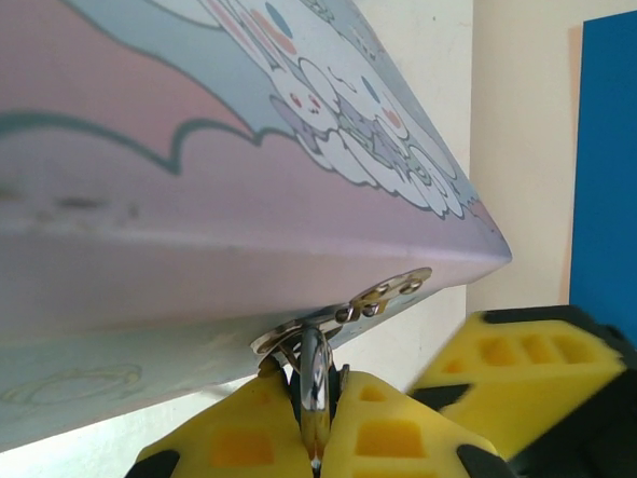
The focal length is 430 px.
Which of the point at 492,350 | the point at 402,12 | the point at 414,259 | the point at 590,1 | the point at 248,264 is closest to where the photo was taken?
the point at 248,264

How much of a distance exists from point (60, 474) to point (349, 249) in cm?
14.9

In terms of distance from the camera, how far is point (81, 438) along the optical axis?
0.497ft

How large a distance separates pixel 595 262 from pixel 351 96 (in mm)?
580

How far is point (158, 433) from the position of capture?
17.9 cm

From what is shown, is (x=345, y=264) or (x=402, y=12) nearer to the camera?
(x=345, y=264)

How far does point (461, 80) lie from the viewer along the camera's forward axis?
1.773 feet

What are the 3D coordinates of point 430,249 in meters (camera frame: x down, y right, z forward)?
(0.002, 0.023, 0.089)

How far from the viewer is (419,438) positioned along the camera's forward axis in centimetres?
6.7

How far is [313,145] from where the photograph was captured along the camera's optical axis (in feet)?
0.251

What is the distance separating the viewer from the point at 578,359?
12.6 centimetres

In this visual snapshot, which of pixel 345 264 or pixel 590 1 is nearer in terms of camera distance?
pixel 345 264

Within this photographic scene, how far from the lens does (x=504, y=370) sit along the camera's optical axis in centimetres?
11.9

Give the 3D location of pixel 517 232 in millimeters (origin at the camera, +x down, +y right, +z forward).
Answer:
(-9, 284, 607)

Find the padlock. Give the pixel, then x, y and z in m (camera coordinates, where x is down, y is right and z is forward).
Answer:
[316, 368], at (0.022, 0.000, 0.072)

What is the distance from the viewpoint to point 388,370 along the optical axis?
1.275ft

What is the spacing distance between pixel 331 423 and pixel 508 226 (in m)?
0.608

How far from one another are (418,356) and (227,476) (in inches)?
16.60
